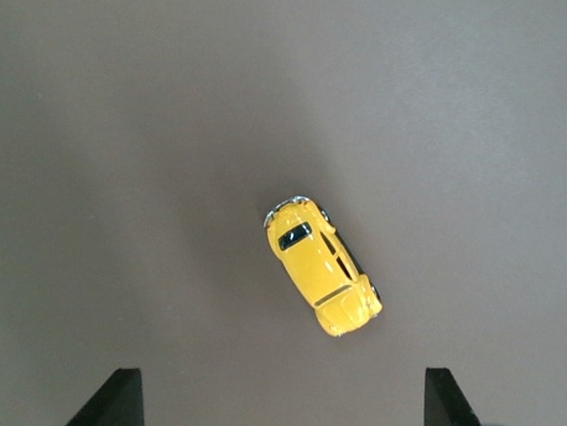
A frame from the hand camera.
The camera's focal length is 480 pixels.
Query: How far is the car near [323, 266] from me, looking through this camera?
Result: The range from the camera to the car near [323, 266] is 33.1cm.
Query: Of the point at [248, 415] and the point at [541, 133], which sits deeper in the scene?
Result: Of the point at [248, 415] and the point at [541, 133], the one with the larger depth is the point at [248, 415].
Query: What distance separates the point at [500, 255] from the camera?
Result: The point at [500, 255] appears at a camera distance of 34.2cm.
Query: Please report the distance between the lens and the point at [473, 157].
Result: Looking through the camera, the point at [473, 157] is about 33.2cm away.
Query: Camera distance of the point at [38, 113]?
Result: The image puts the point at [38, 113] at a depth of 37.9cm.
